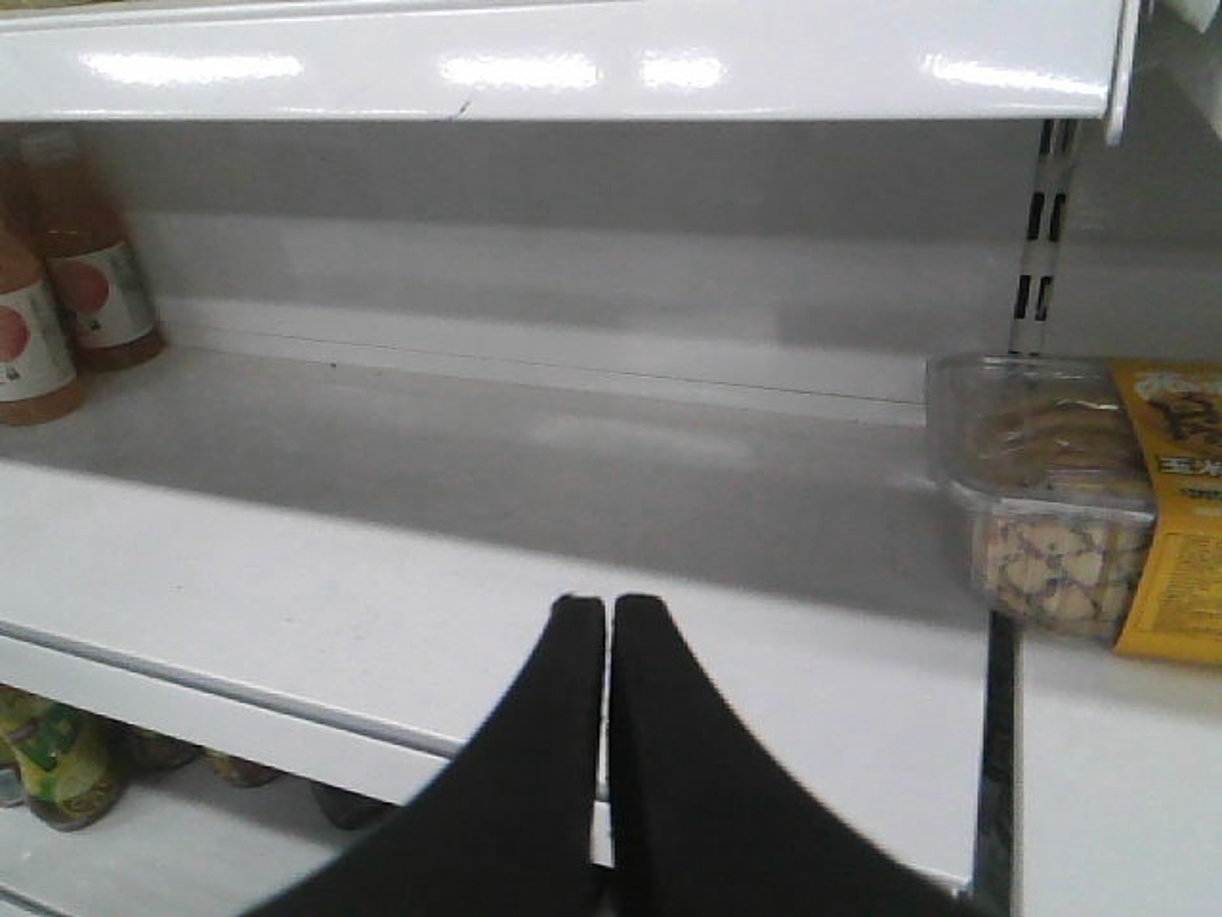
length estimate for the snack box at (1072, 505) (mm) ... 154
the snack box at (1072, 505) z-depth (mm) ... 394
